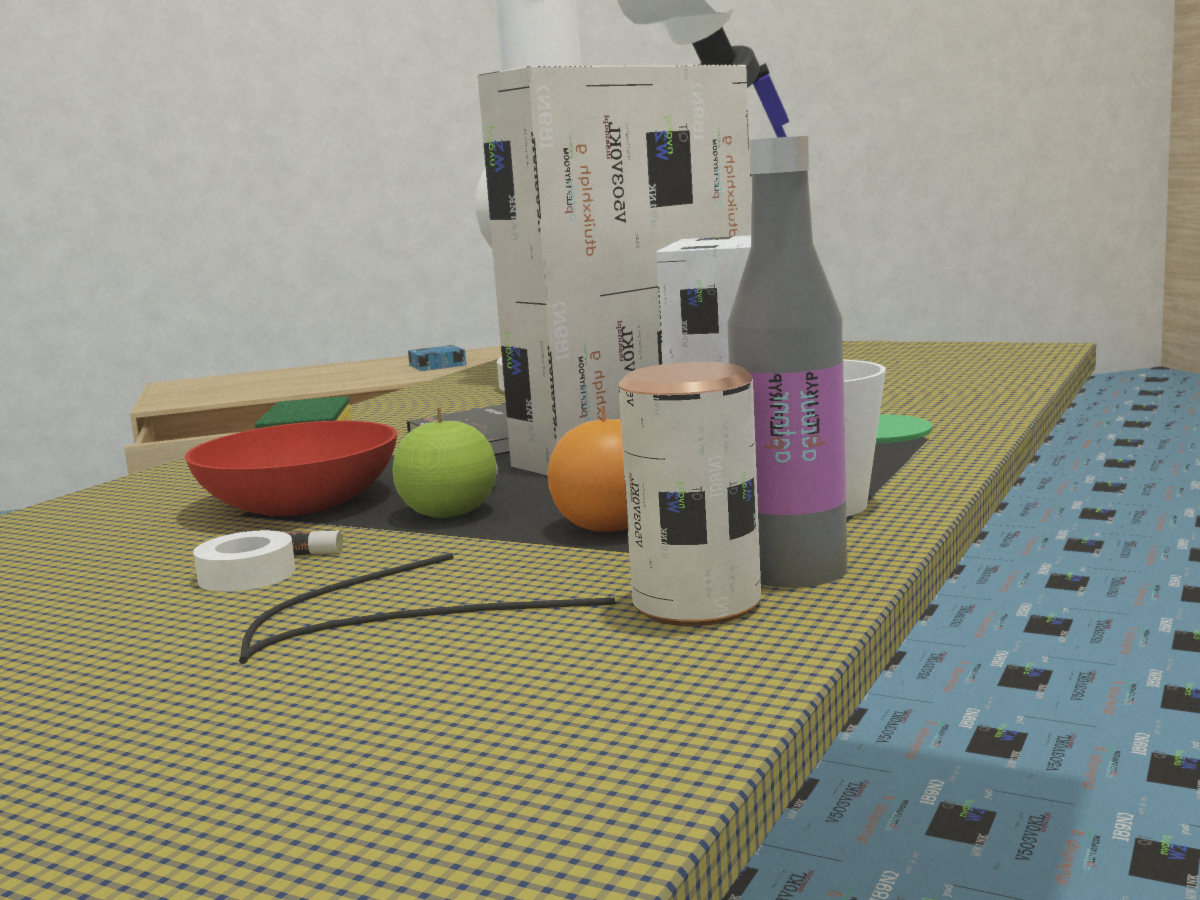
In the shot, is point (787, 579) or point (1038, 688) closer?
point (787, 579)

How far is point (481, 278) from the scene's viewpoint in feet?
12.398

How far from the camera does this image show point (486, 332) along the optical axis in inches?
150.29

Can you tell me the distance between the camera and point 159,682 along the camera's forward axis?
58.0 cm

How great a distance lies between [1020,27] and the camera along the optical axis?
160.69 inches

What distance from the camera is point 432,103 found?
3.634m

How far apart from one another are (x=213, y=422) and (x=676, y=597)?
156.3cm

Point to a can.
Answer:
[691, 491]

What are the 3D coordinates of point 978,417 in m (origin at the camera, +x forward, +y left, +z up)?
(1.010, -0.312, 0.027)

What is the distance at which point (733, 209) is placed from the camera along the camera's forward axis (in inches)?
38.60

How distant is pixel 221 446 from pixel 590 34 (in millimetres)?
3086

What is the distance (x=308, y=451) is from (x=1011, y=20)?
12.428 feet

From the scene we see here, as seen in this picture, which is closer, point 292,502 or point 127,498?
point 292,502

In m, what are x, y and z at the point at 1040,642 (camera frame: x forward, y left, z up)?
(2.145, -0.771, -0.337)

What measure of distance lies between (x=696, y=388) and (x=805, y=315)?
0.082 meters

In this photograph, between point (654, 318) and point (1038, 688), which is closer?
point (654, 318)

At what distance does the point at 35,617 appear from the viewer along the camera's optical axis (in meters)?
0.682

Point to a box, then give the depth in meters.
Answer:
[599,223], 0.894 meters

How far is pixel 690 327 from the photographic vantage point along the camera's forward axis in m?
0.821
